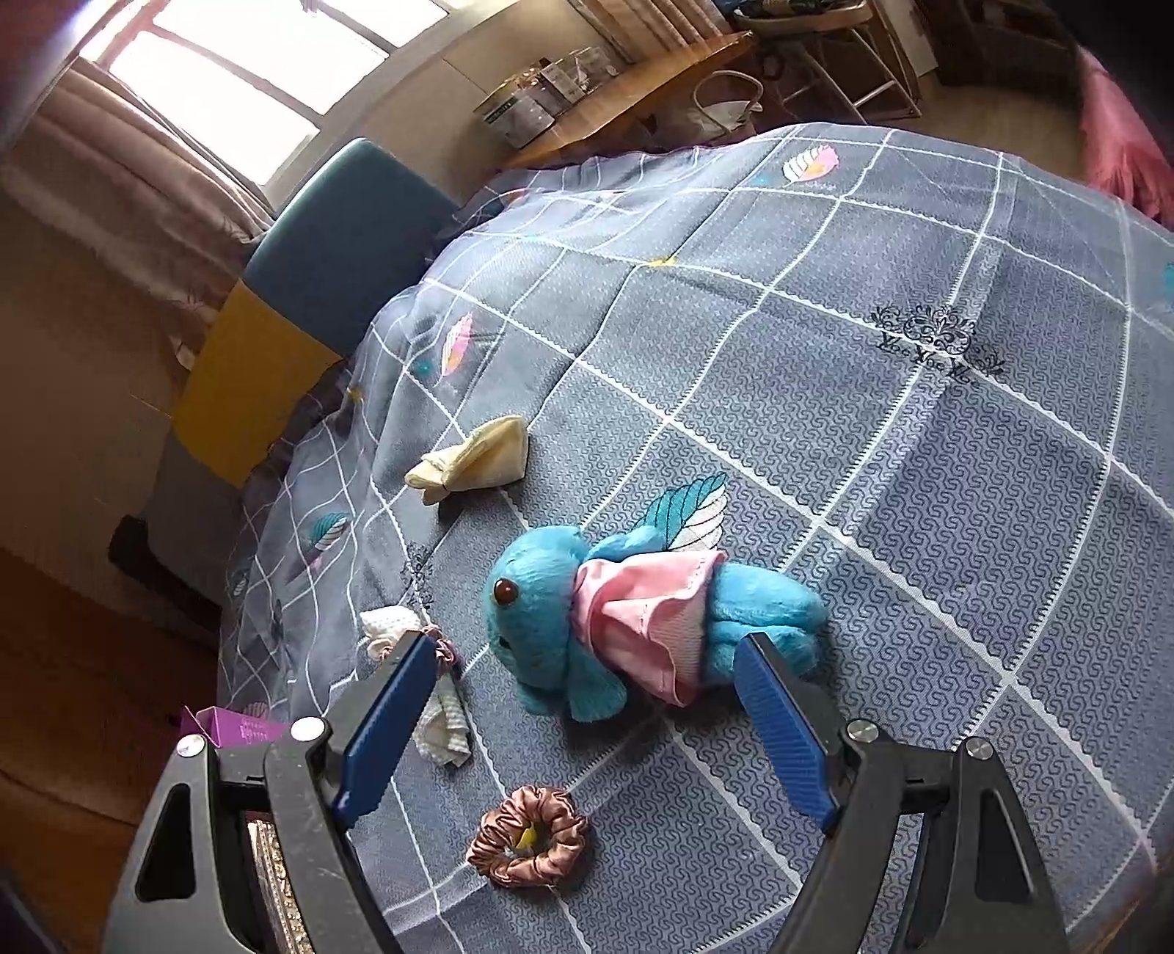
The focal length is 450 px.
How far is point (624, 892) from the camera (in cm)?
14.8
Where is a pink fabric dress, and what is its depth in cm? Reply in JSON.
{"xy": [637, 614], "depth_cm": 15.8}
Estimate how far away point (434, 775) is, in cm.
24.8
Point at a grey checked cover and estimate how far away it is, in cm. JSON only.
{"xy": [907, 352], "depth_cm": 16.5}
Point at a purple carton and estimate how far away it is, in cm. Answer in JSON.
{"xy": [246, 733], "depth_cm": 27.8}
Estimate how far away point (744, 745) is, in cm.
15.4
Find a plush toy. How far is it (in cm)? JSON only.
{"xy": [572, 610], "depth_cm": 17.9}
